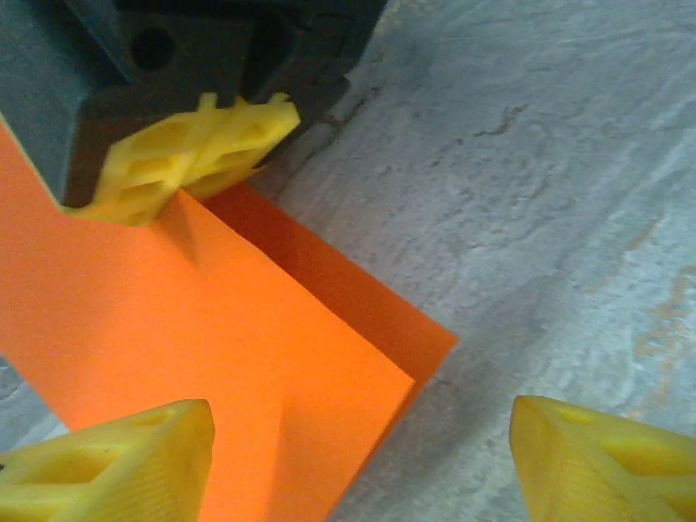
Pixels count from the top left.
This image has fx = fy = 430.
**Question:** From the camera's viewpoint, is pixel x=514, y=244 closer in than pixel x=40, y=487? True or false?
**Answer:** False

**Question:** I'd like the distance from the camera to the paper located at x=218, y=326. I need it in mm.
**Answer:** 109

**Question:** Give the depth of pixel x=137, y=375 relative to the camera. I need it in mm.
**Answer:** 123

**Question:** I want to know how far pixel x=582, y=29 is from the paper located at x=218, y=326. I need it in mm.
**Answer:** 129

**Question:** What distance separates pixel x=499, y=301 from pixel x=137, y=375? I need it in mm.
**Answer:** 105

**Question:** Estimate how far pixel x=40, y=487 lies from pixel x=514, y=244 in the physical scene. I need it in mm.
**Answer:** 112

